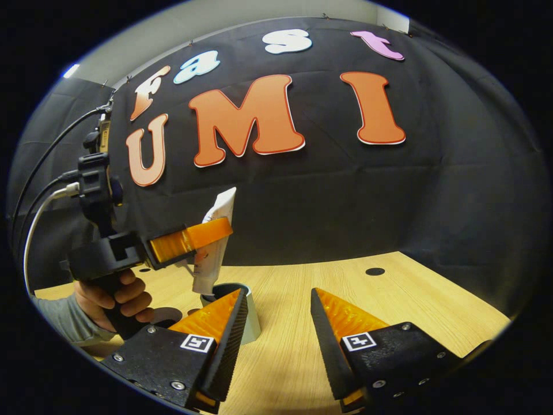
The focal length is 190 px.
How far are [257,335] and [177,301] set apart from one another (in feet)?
0.878

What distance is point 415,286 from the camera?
288 mm

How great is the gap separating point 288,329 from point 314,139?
526 millimetres

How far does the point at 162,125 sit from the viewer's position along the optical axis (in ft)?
1.817

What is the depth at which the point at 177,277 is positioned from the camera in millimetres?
542

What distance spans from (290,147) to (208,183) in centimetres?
29.8

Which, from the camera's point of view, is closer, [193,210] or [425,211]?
[425,211]

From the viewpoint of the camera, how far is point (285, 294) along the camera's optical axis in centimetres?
38.9

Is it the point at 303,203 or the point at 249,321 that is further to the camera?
the point at 303,203

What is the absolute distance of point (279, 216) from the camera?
578 millimetres

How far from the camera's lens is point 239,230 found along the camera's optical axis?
0.613 meters

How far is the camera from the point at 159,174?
2.000 feet

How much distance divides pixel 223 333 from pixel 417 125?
0.692 meters

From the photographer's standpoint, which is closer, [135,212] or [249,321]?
[249,321]

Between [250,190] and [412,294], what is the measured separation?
54.3cm

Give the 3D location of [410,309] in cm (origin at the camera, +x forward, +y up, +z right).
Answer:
(21.8, -20.5, 24.4)

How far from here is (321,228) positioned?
1.851 feet

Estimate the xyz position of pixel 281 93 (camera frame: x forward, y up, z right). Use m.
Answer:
(0.465, 0.397, 0.016)

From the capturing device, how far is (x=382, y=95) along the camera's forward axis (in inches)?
15.95

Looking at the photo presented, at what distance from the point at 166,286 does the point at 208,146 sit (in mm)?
532

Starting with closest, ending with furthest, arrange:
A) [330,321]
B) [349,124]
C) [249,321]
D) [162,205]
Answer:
1. [330,321]
2. [249,321]
3. [349,124]
4. [162,205]

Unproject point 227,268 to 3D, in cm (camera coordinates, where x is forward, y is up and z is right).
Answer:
(62.2, -25.2, -17.7)

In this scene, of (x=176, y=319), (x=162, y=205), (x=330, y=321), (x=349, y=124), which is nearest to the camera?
(x=330, y=321)
